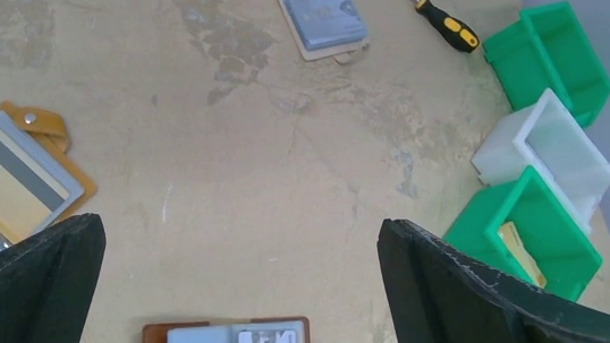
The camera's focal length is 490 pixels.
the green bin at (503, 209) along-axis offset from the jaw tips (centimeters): 20.9
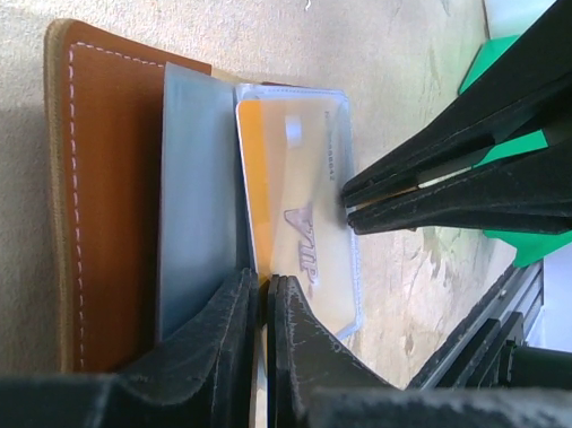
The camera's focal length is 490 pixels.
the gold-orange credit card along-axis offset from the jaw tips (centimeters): 3.7
